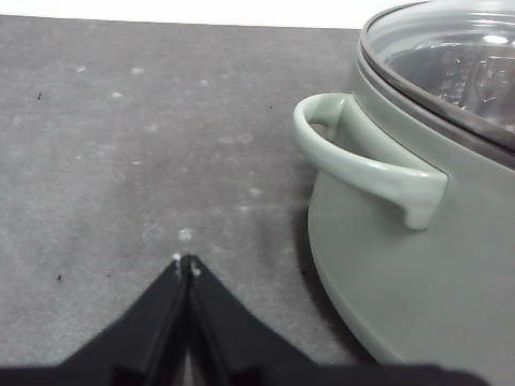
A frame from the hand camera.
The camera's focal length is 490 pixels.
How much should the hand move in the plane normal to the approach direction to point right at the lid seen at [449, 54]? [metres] 0.159 m to the right and 0.036 m up
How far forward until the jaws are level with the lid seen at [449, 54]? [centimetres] 18.8 cm
